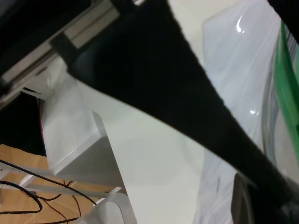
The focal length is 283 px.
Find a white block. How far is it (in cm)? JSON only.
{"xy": [75, 135], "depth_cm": 102.1}
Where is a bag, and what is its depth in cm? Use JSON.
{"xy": [243, 70], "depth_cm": 34.2}
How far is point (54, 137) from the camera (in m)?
1.087
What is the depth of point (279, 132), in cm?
29.8
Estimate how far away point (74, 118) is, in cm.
104.8
